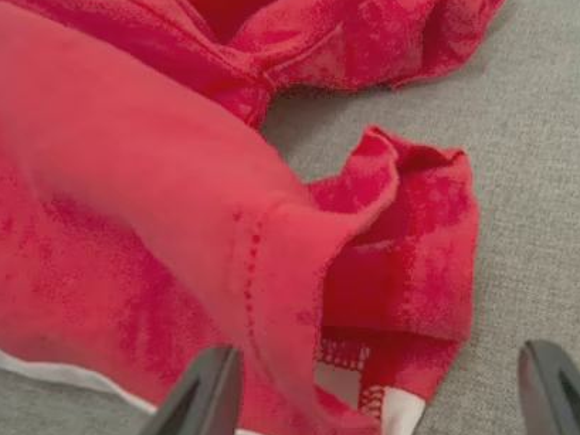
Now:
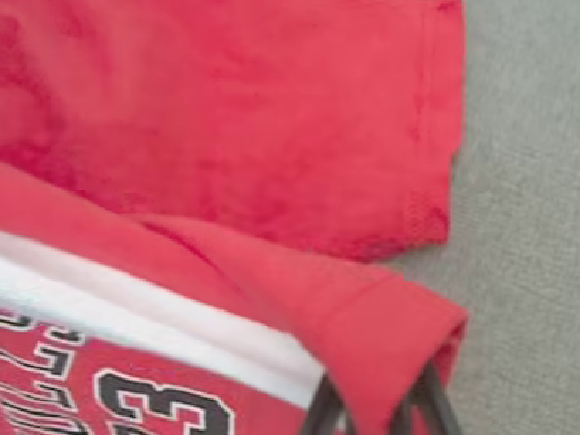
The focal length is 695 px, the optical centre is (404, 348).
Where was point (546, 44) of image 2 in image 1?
out of view
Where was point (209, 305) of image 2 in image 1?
moved
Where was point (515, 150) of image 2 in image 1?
out of view
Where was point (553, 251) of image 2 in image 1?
out of view
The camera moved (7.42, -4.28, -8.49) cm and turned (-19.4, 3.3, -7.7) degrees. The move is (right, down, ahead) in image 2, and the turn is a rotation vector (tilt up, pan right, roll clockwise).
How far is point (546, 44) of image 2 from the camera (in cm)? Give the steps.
In image 1: out of view, so can't triangulate
Depth by eye: about 29.6 cm
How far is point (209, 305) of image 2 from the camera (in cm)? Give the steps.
In image 1: it moved, so can't triangulate
Depth by eye: about 11.5 cm
